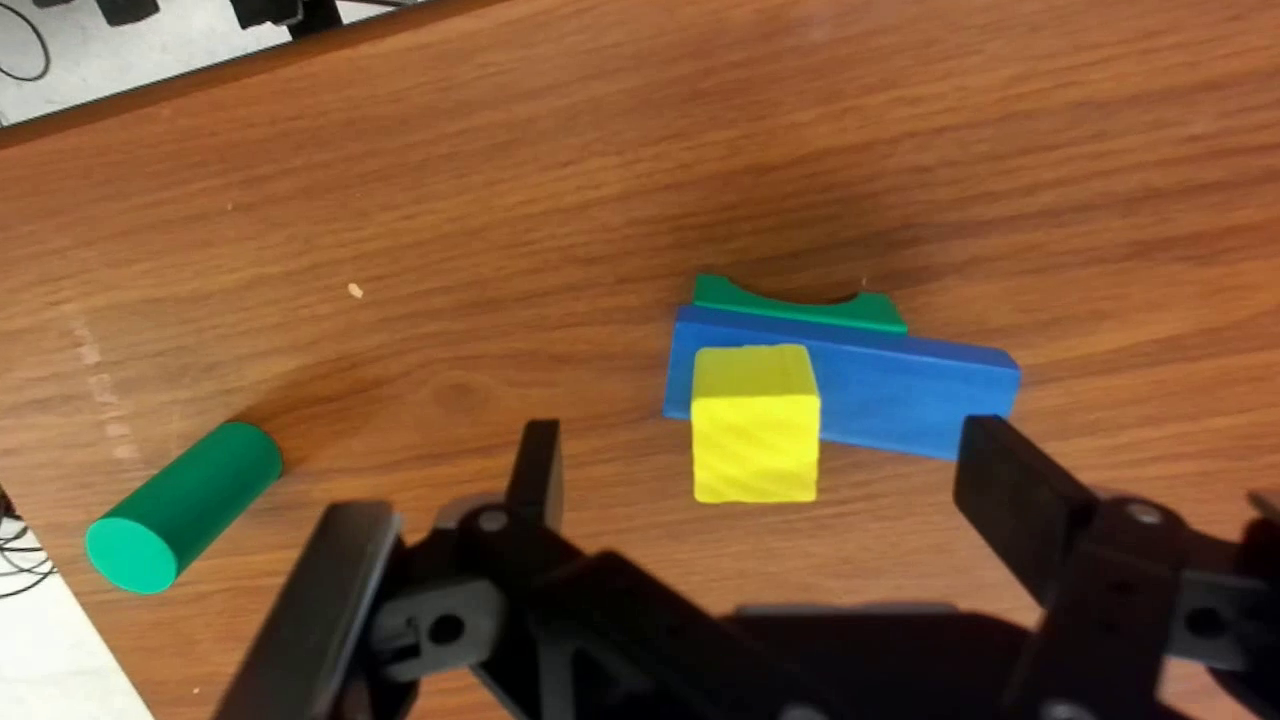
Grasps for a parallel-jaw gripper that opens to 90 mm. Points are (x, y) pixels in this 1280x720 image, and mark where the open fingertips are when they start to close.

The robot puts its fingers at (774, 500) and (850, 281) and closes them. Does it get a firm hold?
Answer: Yes

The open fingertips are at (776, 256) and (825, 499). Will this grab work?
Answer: Yes

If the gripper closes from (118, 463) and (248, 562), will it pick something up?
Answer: Yes

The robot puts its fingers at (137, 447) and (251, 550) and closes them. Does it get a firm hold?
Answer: Yes

